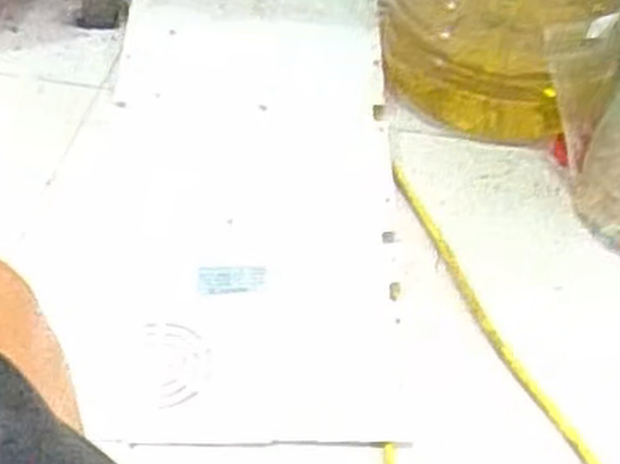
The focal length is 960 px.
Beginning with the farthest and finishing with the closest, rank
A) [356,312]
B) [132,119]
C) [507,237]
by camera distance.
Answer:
[132,119], [507,237], [356,312]

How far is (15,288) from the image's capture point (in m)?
0.324

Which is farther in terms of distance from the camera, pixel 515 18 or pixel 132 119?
pixel 132 119

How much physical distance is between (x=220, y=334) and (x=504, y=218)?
1.080 feet

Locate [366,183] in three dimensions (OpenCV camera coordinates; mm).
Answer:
(59, -50, 1021)

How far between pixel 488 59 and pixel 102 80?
0.471 meters

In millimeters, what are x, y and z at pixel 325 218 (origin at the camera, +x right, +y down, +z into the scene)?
(15, -13, 978)

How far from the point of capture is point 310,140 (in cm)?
108.3

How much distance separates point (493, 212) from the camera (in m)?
1.029

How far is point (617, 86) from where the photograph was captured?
101.0 cm

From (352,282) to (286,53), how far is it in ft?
1.275

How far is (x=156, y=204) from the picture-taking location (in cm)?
108.3

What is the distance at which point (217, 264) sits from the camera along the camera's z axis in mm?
965

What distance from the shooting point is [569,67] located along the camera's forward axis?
3.285 feet

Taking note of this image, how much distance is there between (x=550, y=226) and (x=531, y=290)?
0.084m

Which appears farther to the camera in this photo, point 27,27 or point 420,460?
point 27,27

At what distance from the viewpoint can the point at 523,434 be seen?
80.3 centimetres

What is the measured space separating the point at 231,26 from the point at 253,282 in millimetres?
435

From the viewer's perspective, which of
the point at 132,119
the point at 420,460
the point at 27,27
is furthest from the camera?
the point at 27,27

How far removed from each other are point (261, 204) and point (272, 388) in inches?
9.12

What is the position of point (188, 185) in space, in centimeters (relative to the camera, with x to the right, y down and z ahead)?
(-13.7, -5.2, 108.7)

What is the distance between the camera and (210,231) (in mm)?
1014
